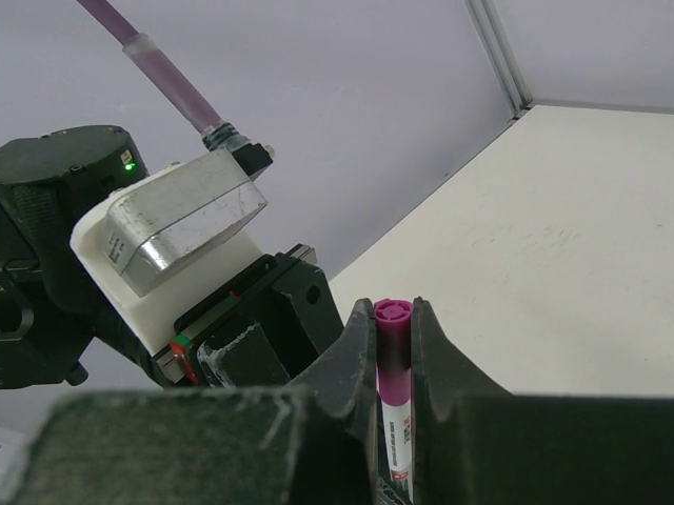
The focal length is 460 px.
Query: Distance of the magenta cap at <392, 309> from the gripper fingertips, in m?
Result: 0.020 m away.
